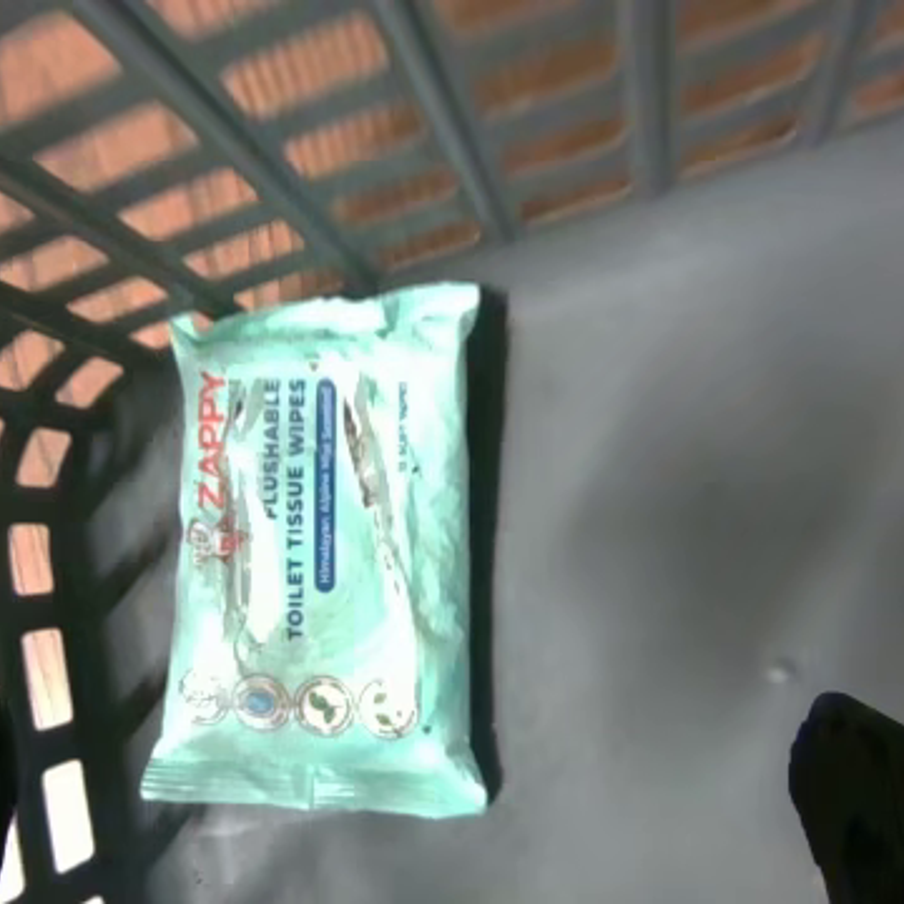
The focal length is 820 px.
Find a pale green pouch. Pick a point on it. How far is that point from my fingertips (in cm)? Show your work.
Where the fingertips would meet: at (392, 741), depth ~ 9.5 cm
Pale green pouch: at (320, 704), depth ~ 19.4 cm
Forward = object depth - fingertip depth = 19.4 - 9.5 = 9.9 cm
Right of the fingertips ~ -1.8 cm
Down from the fingertips ~ 2.6 cm
Straight-line distance = sqrt(forward**2 + right**2 + down**2) = sqrt(9.9**2 + (-1.8)**2 + 2.6**2) = 10.4 cm
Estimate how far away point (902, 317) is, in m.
0.185
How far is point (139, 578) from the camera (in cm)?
23.8
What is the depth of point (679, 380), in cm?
19.9
